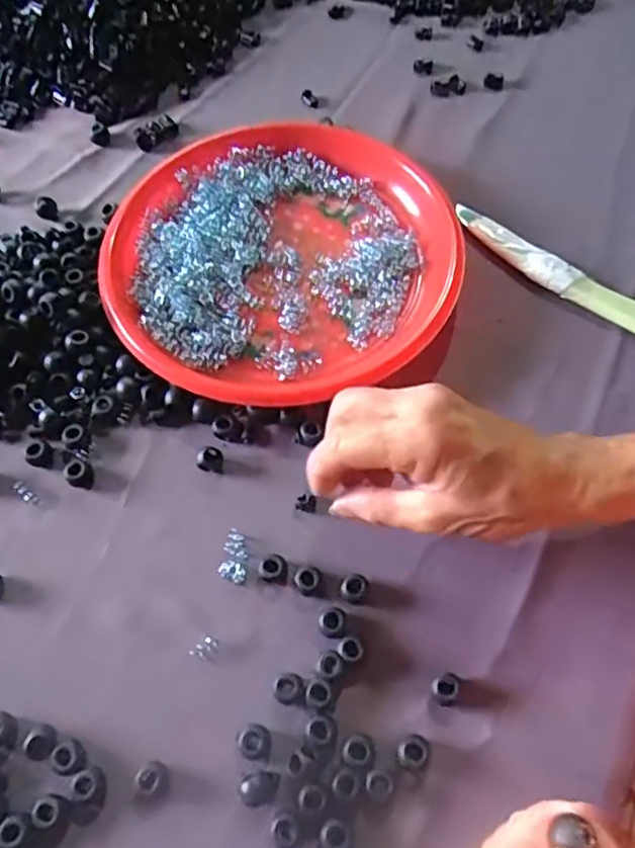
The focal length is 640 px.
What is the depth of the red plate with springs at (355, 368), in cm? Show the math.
Edges: (98, 263), (465, 263)
Actual size ≈ 24.4 cm
Size in pixels = 465 - 98 = 367 px
Depth = focal length * actual size / size in pixels = 640 * 24.4 / 367 = 42.6 cm
